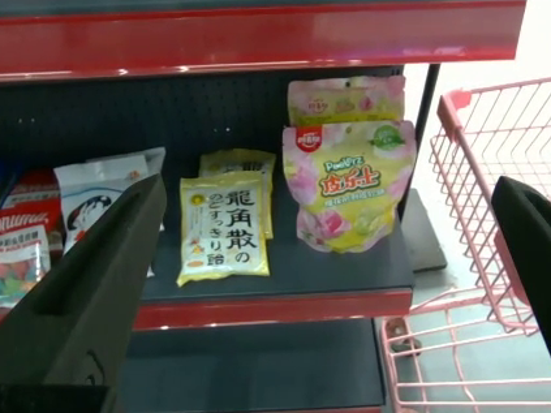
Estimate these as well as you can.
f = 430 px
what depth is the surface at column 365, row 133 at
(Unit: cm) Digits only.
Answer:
53.8
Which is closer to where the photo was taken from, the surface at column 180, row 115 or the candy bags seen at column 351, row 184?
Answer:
candy bags seen at column 351, row 184
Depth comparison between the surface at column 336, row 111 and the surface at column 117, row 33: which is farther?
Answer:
surface at column 336, row 111
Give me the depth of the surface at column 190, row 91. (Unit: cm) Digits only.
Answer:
68.9
